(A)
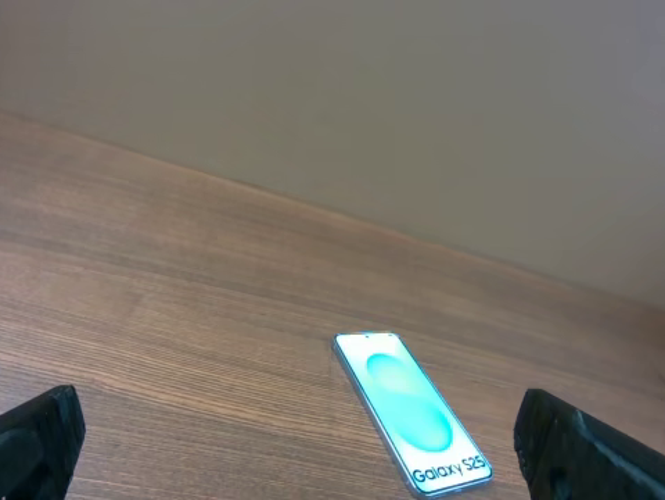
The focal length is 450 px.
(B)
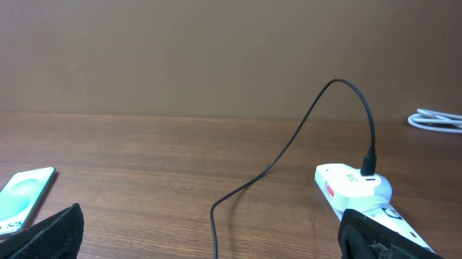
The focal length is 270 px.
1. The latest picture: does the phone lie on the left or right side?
Left
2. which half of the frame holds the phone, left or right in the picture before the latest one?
Right
